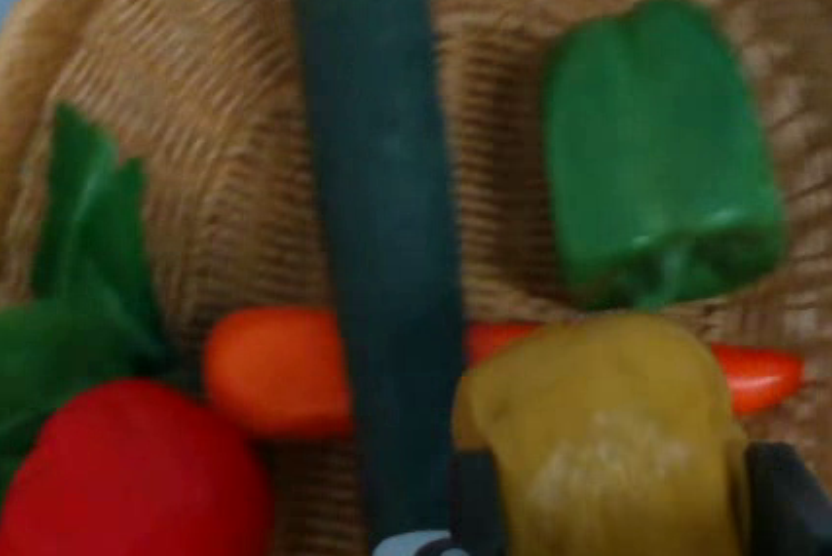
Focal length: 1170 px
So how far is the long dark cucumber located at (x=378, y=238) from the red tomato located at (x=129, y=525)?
9.8 cm
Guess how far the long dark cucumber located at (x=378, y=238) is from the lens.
30.4 cm
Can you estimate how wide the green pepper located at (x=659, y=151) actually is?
5.7 cm
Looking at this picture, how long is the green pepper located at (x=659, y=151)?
8.2 cm
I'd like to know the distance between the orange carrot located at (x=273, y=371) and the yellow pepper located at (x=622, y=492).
17.1 cm
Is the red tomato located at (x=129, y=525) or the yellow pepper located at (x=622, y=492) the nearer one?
the yellow pepper
